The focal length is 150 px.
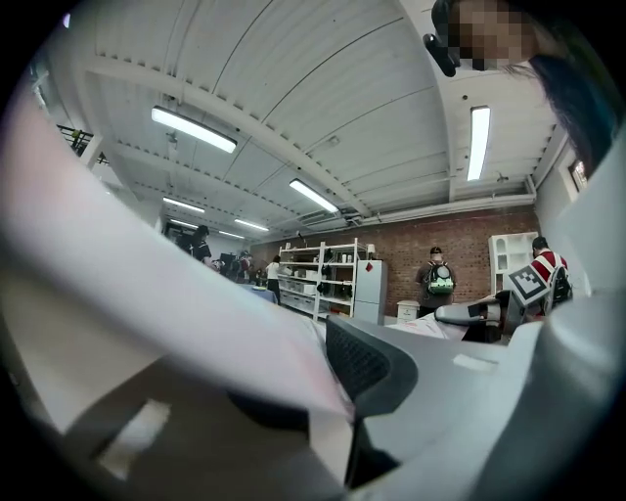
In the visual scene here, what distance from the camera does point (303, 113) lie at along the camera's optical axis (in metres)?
1.396

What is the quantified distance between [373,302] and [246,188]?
375.6 cm

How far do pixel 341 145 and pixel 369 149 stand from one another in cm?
40.5

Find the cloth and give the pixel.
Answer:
(177, 312)

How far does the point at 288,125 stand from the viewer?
5.207 ft

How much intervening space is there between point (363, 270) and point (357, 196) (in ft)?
5.386

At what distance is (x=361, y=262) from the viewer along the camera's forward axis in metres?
3.055

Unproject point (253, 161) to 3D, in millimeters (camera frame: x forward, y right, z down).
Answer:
(2312, -1098, -1522)

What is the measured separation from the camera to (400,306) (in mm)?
2403

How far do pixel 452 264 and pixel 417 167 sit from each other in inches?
79.20

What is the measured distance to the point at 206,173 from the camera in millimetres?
2583

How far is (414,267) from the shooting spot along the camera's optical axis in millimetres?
2839

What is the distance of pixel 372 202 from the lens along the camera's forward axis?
10.797 ft

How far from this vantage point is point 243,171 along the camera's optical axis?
257.6 cm

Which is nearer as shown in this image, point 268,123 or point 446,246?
point 268,123

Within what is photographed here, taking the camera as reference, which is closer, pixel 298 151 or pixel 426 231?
pixel 298 151

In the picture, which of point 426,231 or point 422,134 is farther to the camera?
point 426,231

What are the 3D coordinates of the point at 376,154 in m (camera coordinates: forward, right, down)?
(1.917, 0.916, -1.401)
